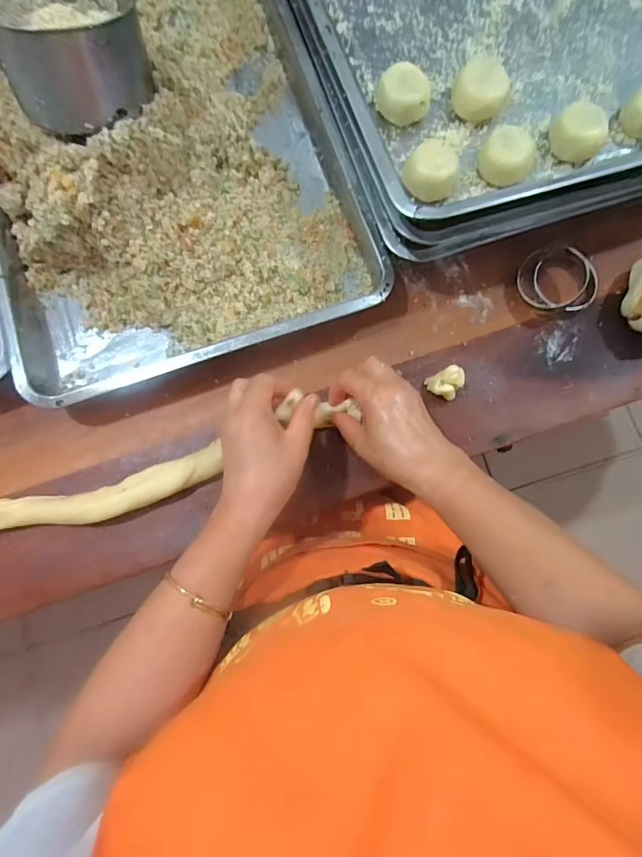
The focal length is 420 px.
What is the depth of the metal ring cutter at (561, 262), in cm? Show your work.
Opposite edges: (515, 279), (598, 279)
Physical size across the view: about 8.8 cm
Apparent size = 598 - 515 = 83 px
Distance = focal length * physical size / apparent size = 420 * 8.8 / 83 = 44.5 cm
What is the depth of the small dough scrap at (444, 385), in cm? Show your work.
Opposite edges: (427, 391), (463, 369)
Physical size across the view: about 4.4 cm
Apparent size = sqrt((463 - 427)^2 + (391 - 369)^2) = 42 px
Distance = focal length * physical size / apparent size = 420 * 4.4 / 42 = 44.0 cm
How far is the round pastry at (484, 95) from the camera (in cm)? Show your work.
Opposite edges: (479, 56), (479, 124)
Physical size across the view: about 6.8 cm
Apparent size = 124 - 56 = 68 px
Distance = focal length * physical size / apparent size = 420 * 6.8 / 68 = 42.0 cm
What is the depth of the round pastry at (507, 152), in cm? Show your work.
Opposite edges: (506, 124), (506, 187)
Physical size across the view: about 6.1 cm
Apparent size = 187 - 124 = 63 px
Distance = focal length * physical size / apparent size = 420 * 6.1 / 63 = 40.7 cm
